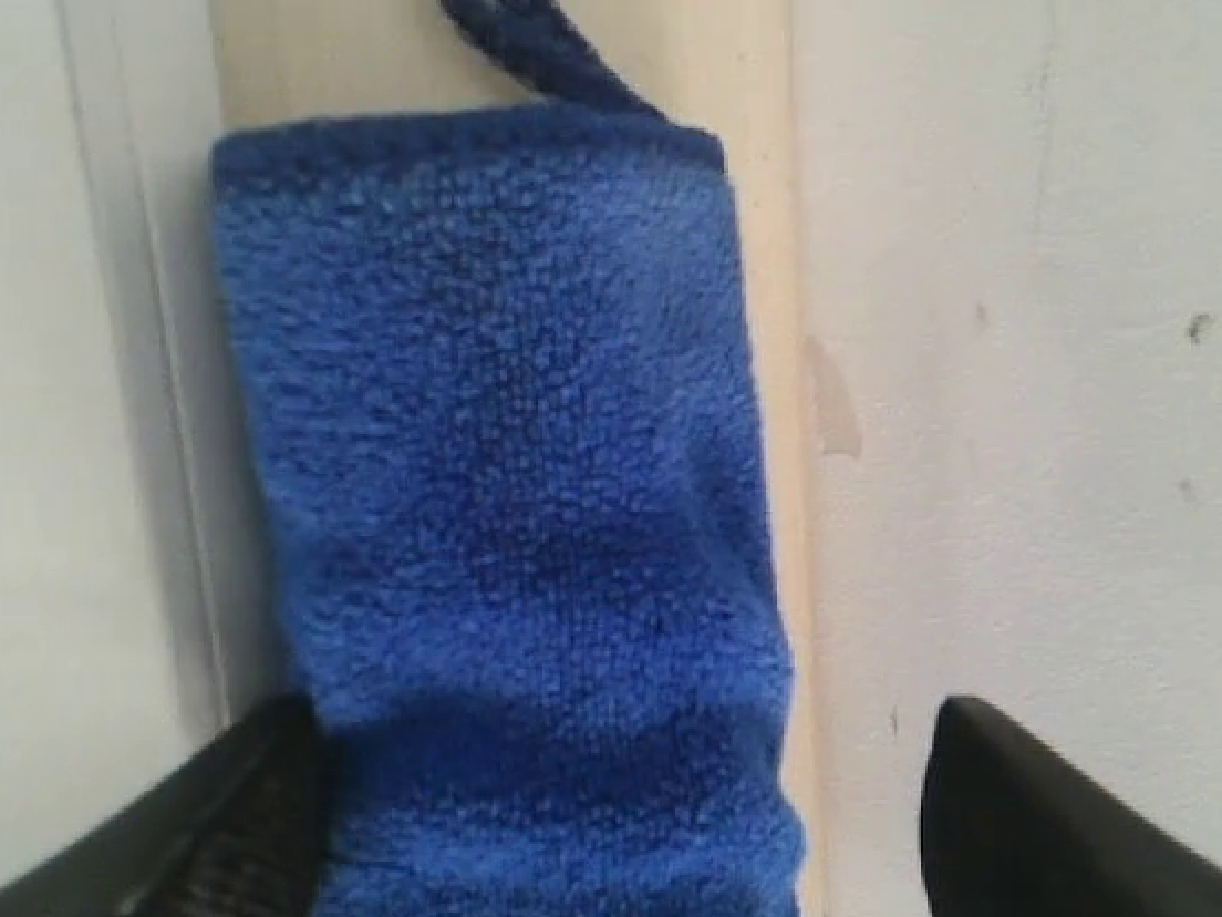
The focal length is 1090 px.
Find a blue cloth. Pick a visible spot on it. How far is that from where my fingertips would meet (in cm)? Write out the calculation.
Where the fingertips would meet: at (631, 773), depth ≈ 12.0 cm
Blue cloth: at (510, 483), depth ≈ 10.8 cm
Ahead = object depth - fingertip depth = 10.8 - 12.0 = -1.2 cm
Right of the fingertips ≈ -1.2 cm
Down from the fingertips ≈ -3.2 cm
Straight-line distance = √(ahead² + right² + down²) = √((-1.2)² + (-1.2)² + (-3.2)²) = 3.6 cm
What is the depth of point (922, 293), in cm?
17.6
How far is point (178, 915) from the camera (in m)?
0.081
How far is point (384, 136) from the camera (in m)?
0.102
